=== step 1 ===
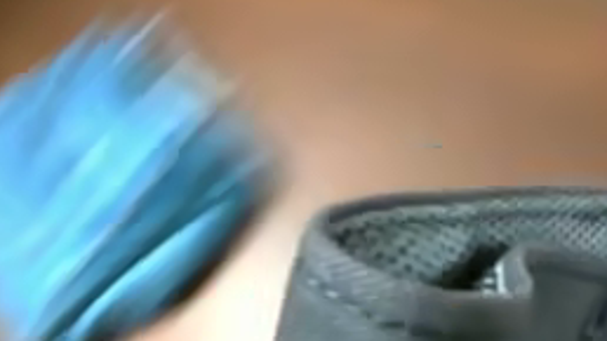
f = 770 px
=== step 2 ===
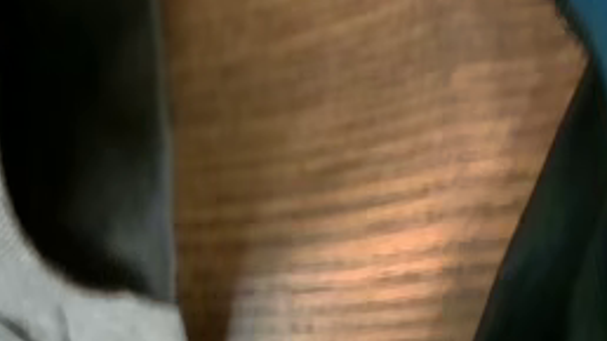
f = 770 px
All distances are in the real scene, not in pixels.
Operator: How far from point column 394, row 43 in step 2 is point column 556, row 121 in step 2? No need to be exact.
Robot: 24 millimeters.
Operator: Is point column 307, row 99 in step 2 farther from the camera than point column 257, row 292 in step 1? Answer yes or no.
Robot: No.
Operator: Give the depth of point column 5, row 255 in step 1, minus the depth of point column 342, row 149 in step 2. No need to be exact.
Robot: 480 millimeters.
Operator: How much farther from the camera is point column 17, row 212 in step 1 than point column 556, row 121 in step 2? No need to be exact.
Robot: 506 millimeters.
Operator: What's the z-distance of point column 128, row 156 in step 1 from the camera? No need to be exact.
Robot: 585 millimeters.
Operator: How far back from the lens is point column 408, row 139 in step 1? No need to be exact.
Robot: 571 millimeters.
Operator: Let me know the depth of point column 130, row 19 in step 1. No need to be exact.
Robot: 752 millimeters.
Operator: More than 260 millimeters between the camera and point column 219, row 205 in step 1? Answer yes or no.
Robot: Yes.
